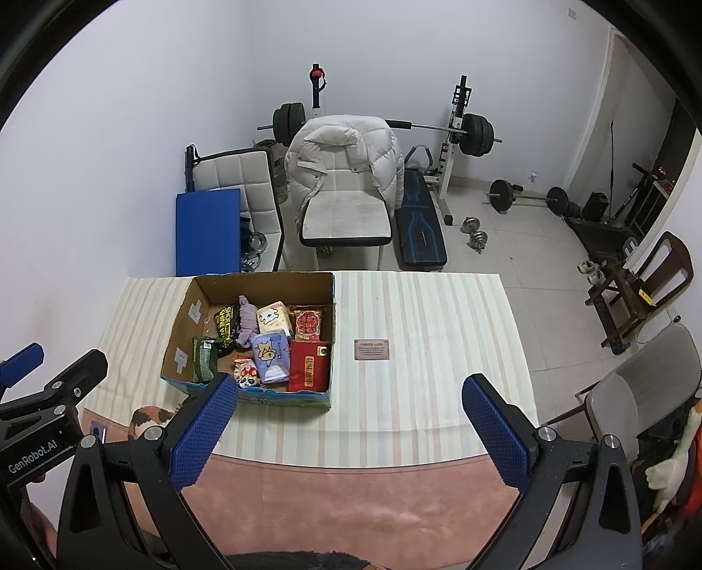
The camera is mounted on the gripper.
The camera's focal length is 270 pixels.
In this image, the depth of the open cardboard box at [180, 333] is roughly 48.4 cm.
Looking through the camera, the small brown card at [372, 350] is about 56.1 cm away.
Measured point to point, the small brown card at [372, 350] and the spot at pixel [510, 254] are 166.3 cm apart.
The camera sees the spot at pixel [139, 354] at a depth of 53.0 cm.
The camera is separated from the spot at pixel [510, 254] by 170.2 cm.
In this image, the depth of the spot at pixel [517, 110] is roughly 144.7 cm.
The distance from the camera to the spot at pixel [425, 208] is 167.9 cm.
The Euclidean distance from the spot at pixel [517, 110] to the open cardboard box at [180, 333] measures 251.7 cm.
